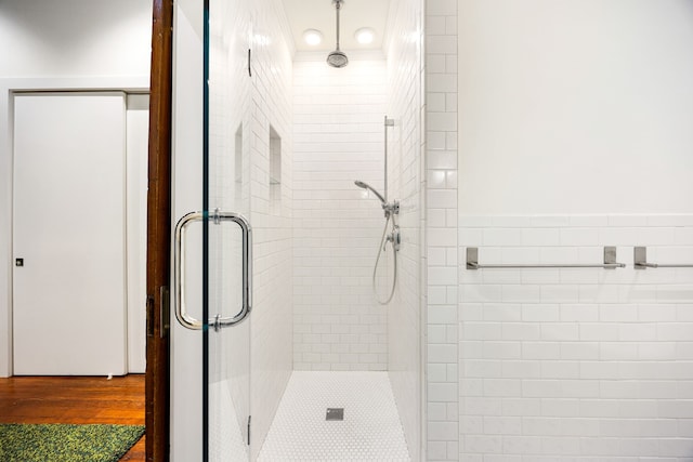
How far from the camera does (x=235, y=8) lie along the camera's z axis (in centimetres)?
116

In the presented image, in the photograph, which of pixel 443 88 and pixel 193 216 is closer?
pixel 193 216

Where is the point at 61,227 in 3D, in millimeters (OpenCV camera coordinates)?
(-2037, -23, 2506)

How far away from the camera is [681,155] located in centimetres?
142

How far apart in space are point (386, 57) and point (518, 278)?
2.09 meters

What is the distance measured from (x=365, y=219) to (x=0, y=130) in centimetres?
271

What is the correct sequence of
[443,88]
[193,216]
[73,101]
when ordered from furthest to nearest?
[73,101], [443,88], [193,216]

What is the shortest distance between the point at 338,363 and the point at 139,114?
2386 mm

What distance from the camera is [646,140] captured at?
1.42 meters

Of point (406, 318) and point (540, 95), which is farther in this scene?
point (406, 318)

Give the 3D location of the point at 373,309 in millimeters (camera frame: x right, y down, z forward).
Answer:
(211, 628, 2787)

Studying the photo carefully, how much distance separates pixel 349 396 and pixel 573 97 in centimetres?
209

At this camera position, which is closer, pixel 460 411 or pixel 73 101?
pixel 460 411

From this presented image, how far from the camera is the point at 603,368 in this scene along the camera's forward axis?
1422 mm

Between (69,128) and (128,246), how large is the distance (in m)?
0.94

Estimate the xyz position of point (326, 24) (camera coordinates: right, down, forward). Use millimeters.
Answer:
(-140, -1449, 2459)

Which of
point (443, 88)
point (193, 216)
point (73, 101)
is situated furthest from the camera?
point (73, 101)

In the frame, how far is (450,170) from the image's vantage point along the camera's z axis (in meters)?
1.40

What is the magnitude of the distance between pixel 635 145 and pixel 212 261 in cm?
165

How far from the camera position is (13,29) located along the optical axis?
98.0 inches

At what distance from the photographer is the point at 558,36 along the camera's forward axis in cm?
141

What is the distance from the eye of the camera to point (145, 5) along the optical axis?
2398 mm

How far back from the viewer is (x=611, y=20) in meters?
1.41
